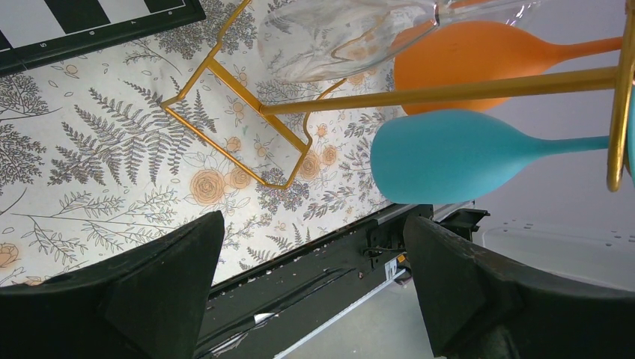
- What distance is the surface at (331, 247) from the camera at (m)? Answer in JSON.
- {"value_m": 0.489}
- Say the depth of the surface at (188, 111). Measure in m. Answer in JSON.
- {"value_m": 0.338}
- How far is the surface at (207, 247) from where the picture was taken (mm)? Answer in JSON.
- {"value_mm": 129}
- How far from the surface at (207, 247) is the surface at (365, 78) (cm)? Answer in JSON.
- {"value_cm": 45.1}
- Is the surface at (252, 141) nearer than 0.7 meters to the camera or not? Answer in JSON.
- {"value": true}
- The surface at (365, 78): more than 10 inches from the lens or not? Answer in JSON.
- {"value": true}
